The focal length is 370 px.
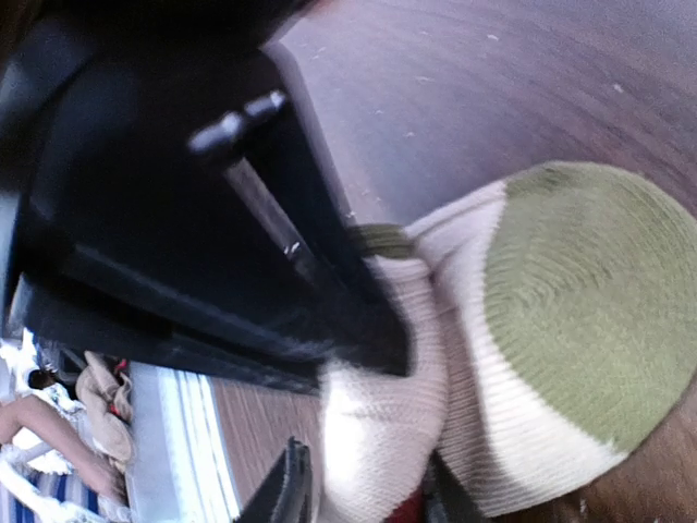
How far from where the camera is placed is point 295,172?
7.3 cm

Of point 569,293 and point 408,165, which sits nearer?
point 569,293

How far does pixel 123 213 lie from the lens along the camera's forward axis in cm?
3.6

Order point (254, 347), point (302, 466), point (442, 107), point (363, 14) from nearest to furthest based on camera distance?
1. point (254, 347)
2. point (302, 466)
3. point (442, 107)
4. point (363, 14)

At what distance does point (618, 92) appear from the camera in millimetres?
66

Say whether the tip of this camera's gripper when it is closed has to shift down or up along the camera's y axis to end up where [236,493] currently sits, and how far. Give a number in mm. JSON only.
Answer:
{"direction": "down", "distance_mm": 79}

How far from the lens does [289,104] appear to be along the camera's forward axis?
70 mm

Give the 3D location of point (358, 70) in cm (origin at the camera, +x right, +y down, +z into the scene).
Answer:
(0.2, -8.2, 14.6)

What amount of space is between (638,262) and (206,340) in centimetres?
8.0

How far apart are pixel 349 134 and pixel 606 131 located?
0.324 feet

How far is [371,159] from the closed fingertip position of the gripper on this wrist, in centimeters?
9.8

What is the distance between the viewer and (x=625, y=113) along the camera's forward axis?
0.07m

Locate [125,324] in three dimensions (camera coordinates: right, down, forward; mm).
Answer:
(-35, 10, 49)

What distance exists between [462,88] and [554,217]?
0.05 metres

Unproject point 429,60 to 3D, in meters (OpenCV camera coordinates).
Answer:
(0.027, -0.069, 0.115)

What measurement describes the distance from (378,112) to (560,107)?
0.07 metres

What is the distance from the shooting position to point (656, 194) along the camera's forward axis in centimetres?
5.8

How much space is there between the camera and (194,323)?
5.0cm

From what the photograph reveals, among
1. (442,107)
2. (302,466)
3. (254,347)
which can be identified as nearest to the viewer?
(254,347)

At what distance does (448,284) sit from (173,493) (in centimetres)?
33.0

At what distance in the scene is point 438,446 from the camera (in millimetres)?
76

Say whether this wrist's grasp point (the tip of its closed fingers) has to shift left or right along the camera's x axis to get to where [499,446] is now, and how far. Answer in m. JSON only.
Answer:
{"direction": "right", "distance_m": 0.029}

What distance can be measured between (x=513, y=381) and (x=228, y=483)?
0.19 metres

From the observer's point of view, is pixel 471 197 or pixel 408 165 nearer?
pixel 471 197

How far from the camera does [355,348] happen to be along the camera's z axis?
64 millimetres

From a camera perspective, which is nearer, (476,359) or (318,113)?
(476,359)

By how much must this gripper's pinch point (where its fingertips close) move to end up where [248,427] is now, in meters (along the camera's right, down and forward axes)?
(-0.056, 0.032, 0.079)
